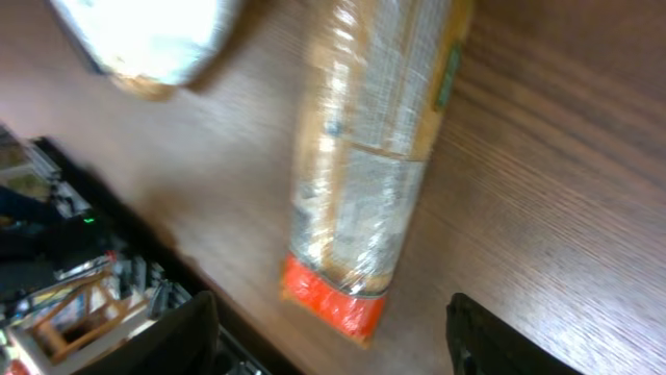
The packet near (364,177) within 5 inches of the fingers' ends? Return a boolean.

True

